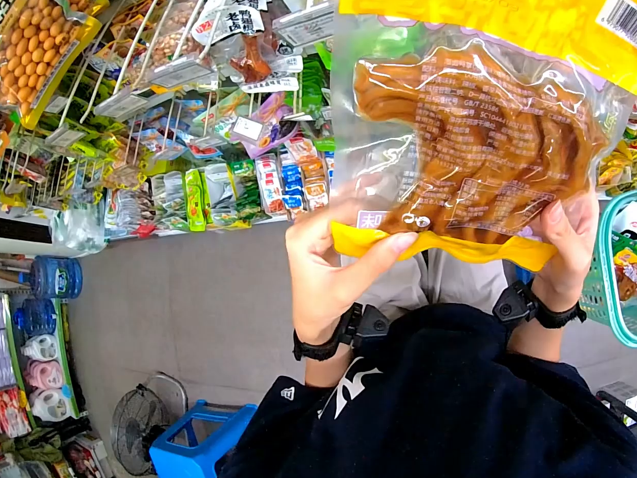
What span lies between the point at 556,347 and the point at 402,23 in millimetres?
388

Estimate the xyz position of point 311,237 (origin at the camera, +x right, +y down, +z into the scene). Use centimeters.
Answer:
(-0.5, -0.1, 20.8)

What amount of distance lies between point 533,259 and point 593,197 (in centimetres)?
7.2

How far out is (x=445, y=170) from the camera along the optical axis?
0.152 metres

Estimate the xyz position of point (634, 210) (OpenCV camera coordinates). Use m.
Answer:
(0.598, -0.066, 0.374)

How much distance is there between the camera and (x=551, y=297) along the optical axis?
0.227m

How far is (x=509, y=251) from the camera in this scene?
204 mm

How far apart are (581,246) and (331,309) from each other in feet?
0.594

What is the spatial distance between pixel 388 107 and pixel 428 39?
37 millimetres

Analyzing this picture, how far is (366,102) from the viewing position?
13.4 centimetres

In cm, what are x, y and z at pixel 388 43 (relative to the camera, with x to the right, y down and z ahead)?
(2.5, -8.2, 11.2)

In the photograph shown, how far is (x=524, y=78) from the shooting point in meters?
0.110

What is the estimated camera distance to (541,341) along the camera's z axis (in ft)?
0.928

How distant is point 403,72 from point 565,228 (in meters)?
0.140

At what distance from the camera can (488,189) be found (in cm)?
15.2

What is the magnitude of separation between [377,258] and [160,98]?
789 mm

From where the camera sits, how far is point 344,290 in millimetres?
209

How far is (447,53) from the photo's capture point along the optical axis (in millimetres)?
110
